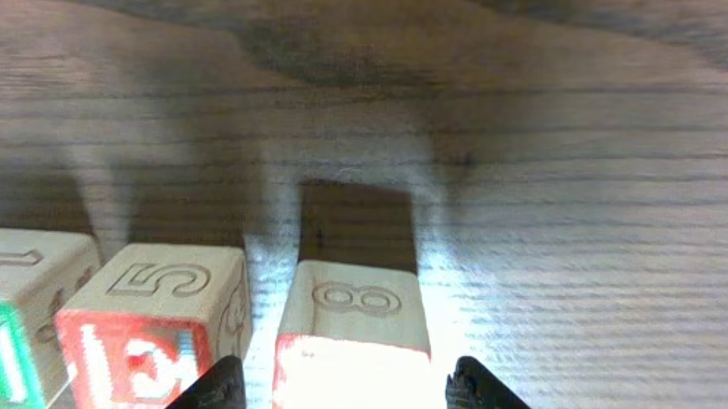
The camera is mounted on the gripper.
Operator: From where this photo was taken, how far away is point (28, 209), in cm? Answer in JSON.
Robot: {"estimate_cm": 11.2}
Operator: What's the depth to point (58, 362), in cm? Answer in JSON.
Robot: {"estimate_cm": 10.0}
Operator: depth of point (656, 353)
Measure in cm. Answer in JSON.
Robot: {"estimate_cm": 12.6}
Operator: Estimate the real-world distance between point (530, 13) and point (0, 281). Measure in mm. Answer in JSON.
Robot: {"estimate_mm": 119}
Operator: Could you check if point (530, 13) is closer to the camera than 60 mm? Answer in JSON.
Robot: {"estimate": false}
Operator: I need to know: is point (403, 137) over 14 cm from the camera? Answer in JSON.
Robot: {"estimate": false}
